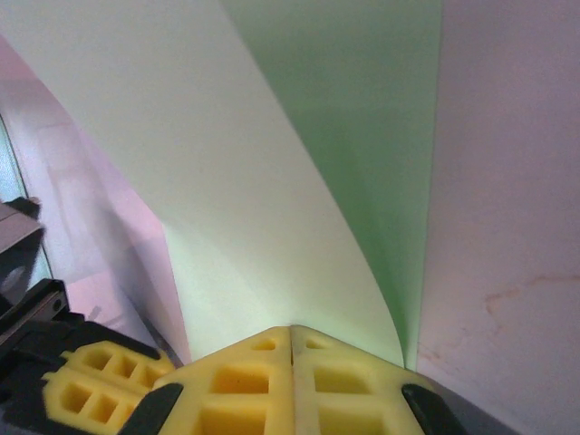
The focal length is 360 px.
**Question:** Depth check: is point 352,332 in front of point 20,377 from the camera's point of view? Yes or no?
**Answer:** Yes

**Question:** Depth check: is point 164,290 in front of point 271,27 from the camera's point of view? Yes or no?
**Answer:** No

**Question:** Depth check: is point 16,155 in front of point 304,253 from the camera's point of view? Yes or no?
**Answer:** No

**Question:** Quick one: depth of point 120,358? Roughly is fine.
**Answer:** About 156 millimetres

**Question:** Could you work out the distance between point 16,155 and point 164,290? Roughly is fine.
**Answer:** About 340 millimetres

